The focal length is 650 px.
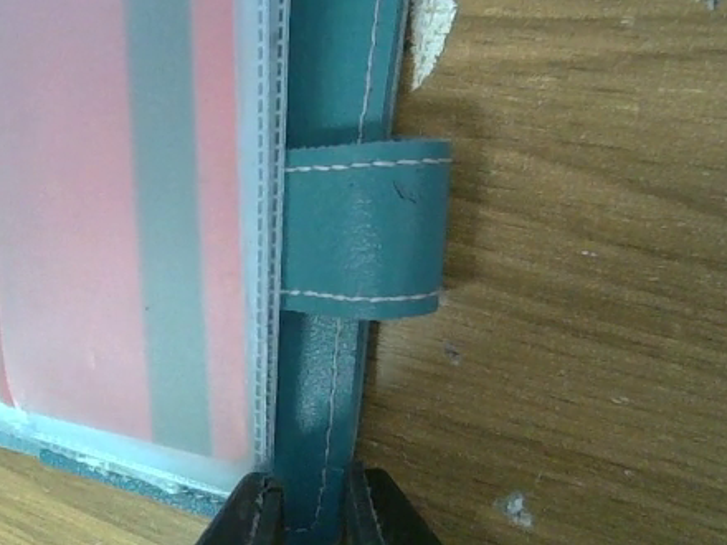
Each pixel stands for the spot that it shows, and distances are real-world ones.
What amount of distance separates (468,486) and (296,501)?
0.025 metres

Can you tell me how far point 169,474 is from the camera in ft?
0.321

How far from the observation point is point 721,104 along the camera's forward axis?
7.8 centimetres

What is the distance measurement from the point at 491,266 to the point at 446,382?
0.68 inches

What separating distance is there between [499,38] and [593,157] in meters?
0.019

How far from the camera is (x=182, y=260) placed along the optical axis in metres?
0.087

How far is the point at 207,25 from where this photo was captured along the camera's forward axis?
0.263 feet

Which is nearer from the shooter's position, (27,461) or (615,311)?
(615,311)

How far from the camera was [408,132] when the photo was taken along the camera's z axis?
0.294 ft

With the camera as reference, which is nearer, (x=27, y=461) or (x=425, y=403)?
(x=425, y=403)

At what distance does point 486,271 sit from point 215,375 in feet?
0.131

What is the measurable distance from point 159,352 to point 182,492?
0.024m

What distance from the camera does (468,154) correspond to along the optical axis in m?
0.087

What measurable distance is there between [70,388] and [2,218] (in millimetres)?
29

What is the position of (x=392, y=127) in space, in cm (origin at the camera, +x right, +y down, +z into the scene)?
(0.4, -2.0, 9.0)

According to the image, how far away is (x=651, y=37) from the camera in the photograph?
80 mm

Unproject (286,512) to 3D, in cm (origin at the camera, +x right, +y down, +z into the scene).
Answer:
(-1.1, 3.5, 9.3)

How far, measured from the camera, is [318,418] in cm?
9.0

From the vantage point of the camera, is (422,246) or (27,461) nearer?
(422,246)

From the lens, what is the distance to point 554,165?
0.084m

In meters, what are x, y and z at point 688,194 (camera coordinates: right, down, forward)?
(0.039, -0.009, 0.080)
